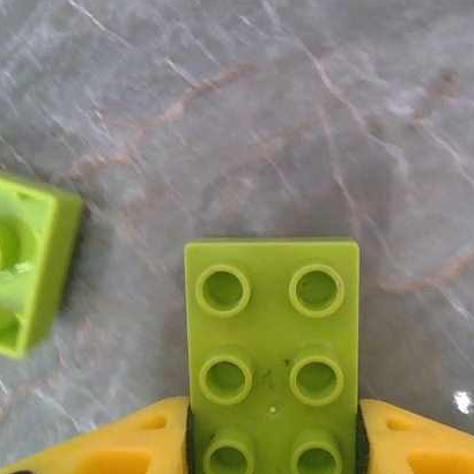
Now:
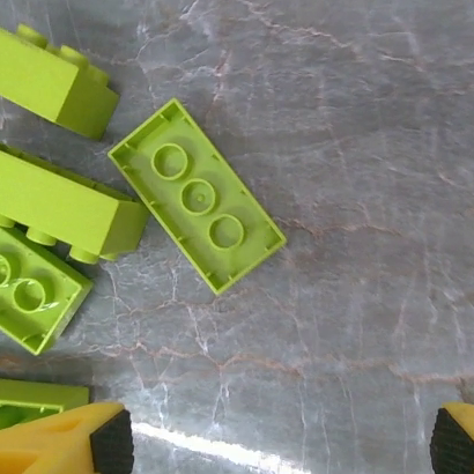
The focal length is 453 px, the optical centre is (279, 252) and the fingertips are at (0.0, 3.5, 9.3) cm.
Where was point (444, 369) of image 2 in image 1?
[473, 231]
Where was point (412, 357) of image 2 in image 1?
[408, 249]
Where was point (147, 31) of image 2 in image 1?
out of view
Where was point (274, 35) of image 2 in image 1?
out of view
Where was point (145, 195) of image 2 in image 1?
out of view
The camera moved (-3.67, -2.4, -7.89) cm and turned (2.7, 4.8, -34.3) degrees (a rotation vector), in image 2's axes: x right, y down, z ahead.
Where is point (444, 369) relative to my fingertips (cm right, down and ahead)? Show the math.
Same point in image 1: (473, 231)
Lens distortion: small
With the camera's turn undone = (473, 231) rotated by (-2.7, -4.8, 34.3) degrees = (405, 351)
Disparity in x = 405 - 444 = -39 px
Pixels from centre = 405 - 279 = 126 px
Depth = (focal length * move right - pixels from centre * move ahead) / disparity = (453 * (-3.67) - 126 * (-7.89)) / (-39) = (-1662.51 - (-994.14)) / (-39) = -668.37 / (-39) = 17.1 cm
Right of the camera = (x - centre x) * depth / focal length = (444 - 279) * 17.1 / 453 = 6.2 cm
Down from the camera = (y - centre y) * depth / focal length = (369 - 252) * 17.1 / 453 = 4.4 cm
Offset = (right, down, depth) - fingertips = (6.2, 4.4, 17.1) - (0.0, 3.5, 9.3) = (6.2, 0.9, 7.8) cm
Between the fingers? no
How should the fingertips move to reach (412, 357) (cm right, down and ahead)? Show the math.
Same point in image 1: (408, 249)
Lens distortion: small
With the camera's turn undone = (408, 249) rotated by (-2.7, -4.8, 34.3) degrees = (344, 330)
Disparity in x = 344 - 412 = -68 px
Pixels from centre = 344 - 279 = 65 px
Depth = (focal length * move right - pixels from centre * move ahead) / disparity = (453 * (-3.67) - 65 * (-7.89)) / (-68) = (-1662.51 - (-512.85)) / (-68) = -1149.66 / (-68) = 16.9 cm
Right of the camera = (x - centre x) * depth / focal length = (412 - 279) * 16.9 / 453 = 5.0 cm
Down from the camera = (y - centre y) * depth / focal length = (357 - 252) * 16.9 / 453 = 3.9 cm
Offset = (right, down, depth) - fingertips = (5.0, 3.9, 16.9) - (0.0, 3.5, 9.3) = (5.0, 0.4, 7.6) cm
Between the fingers? no
